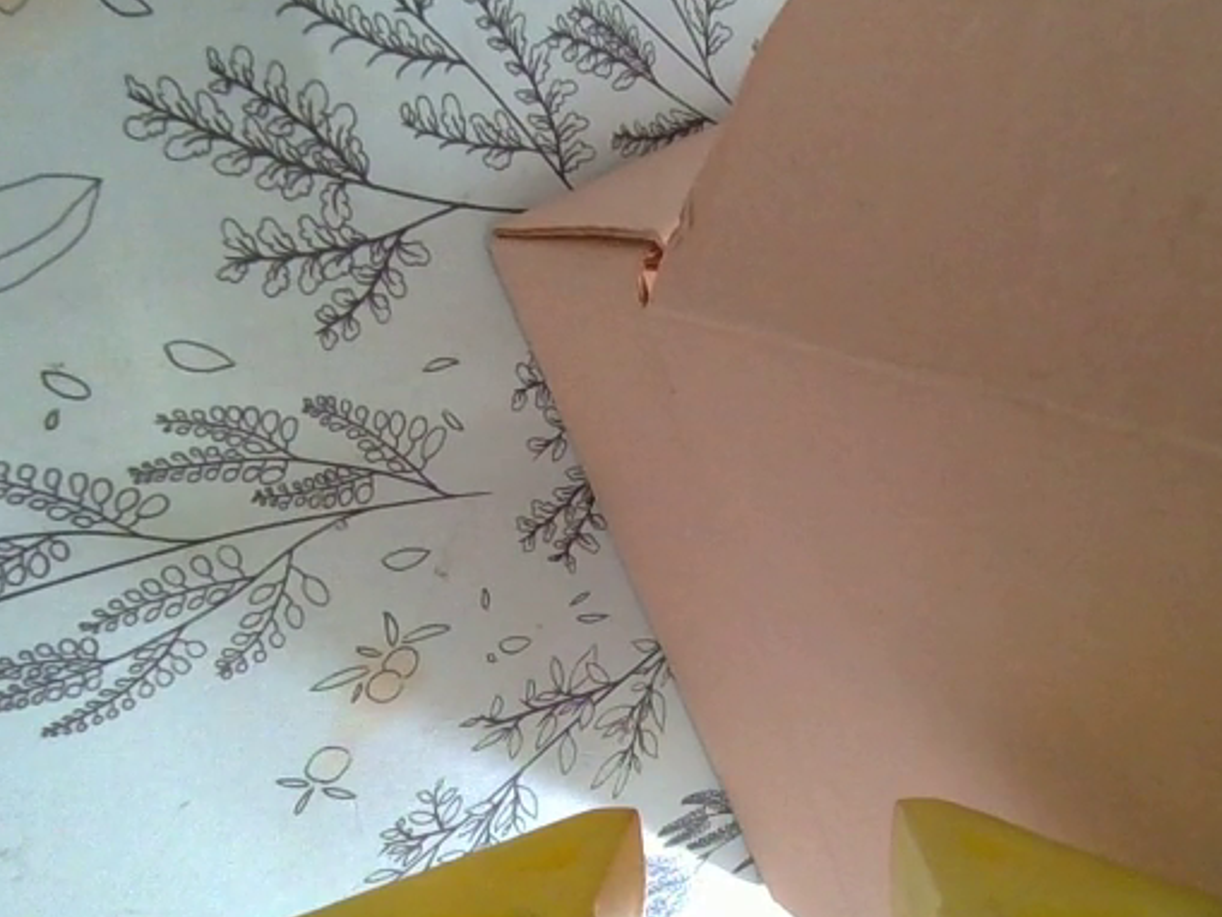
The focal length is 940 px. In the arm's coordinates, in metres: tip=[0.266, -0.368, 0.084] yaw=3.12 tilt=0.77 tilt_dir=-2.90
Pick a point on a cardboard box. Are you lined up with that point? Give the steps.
Cardboard box: pixel (1105, 409)
Going straight down, the gripper lands at: (465, 656)
Error right in the image: about 0.007 m
Error up in the image: about 0.047 m
Image right, in the arm's axes = (cos(yaw), sin(yaw)) = (cos(3.12), sin(3.12)) = (-1.000, 0.022)
Image up, in the arm's axes = (-sin(yaw), cos(yaw)) = (-0.022, -1.000)
Move = error right * image right + error up * image up = 0.007 * (-1.000, 0.022) + 0.047 * (-0.022, -1.000) = (-0.008, -0.047) m
Target = tip + move = (0.266, -0.368) + (-0.008, -0.047) = (0.258, -0.415) m
Length of the move = sqrt((-0.008)^2 + (-0.047)^2) = 0.048 m
Lined up (within 0.02 m)? 0.048 >= 0.02, so no
